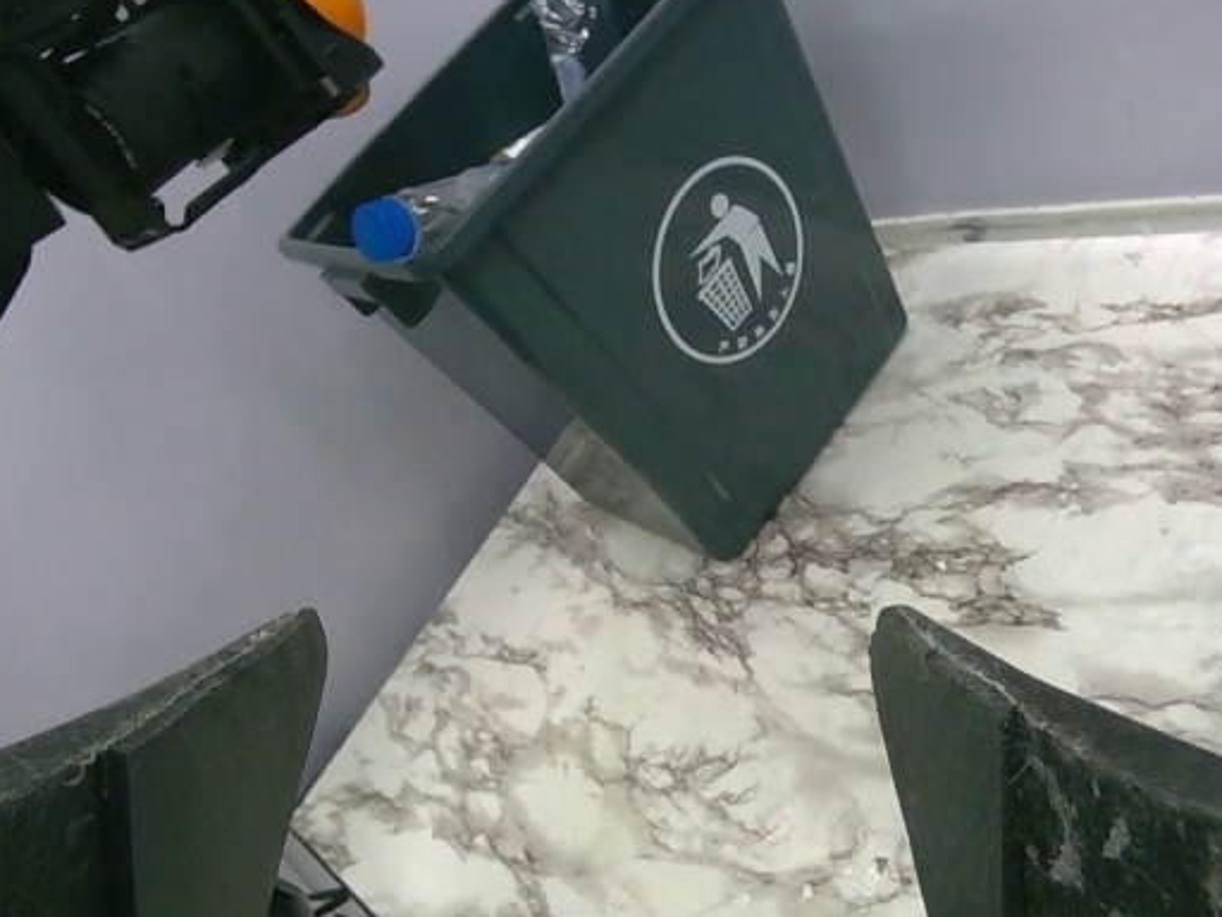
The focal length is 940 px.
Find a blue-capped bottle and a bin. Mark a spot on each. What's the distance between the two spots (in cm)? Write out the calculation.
Blue-capped bottle: at (390, 223), depth ≈ 46.8 cm
Bin: at (671, 287), depth ≈ 57.9 cm
Difference in the image plane ≈ 14.6 cm
Depth difference = 57.9 - 46.8 = 11.1 cm
Distance = √(difference in the image plane² + depth difference²) = √(14.6² + 11.1²) = 18.3 cm
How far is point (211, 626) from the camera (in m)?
0.824
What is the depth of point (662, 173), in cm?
54.7
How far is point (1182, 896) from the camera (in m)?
0.064
